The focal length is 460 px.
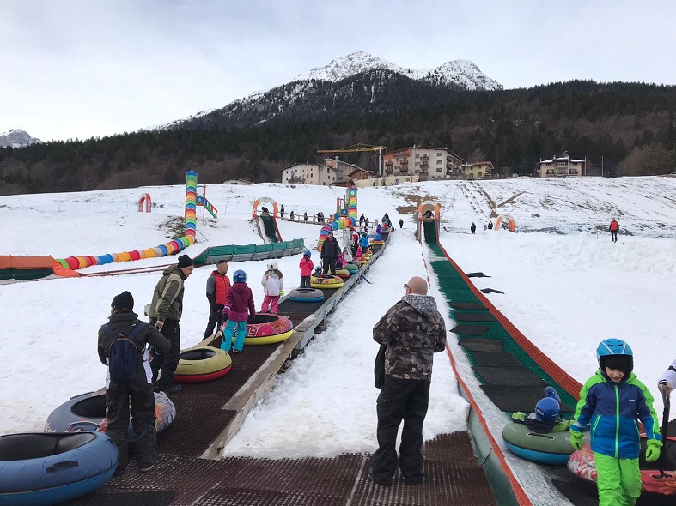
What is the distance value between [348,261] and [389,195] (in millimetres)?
45435

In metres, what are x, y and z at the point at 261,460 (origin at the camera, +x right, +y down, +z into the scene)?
(-0.75, 2.02, 4.45)

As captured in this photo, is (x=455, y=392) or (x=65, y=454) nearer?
(x=65, y=454)

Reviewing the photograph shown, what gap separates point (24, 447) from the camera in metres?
3.67

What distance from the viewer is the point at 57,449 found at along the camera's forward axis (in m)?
3.74

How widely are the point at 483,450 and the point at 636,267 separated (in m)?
18.1

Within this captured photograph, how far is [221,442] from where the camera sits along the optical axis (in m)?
4.52

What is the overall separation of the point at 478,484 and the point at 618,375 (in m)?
1.55

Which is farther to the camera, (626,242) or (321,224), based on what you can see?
(321,224)

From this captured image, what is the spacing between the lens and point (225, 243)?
30062 mm

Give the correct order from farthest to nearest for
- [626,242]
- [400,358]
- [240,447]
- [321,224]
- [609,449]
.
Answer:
1. [321,224]
2. [626,242]
3. [240,447]
4. [400,358]
5. [609,449]

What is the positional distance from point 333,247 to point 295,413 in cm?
948

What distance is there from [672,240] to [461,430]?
20427mm

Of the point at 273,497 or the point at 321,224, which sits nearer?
the point at 273,497

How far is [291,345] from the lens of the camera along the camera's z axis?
7.59 m

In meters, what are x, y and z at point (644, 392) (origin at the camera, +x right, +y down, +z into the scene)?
(2.15, 0.98, 3.20)

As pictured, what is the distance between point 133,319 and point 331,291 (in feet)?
29.0

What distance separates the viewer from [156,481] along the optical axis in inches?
154

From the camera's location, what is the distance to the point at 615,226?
85.0ft

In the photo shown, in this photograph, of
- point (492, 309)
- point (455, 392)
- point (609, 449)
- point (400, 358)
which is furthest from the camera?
point (492, 309)

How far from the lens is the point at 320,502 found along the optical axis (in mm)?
3609

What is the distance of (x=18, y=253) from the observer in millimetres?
23953

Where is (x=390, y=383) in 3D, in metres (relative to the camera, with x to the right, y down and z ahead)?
(0.45, 1.13, 3.94)
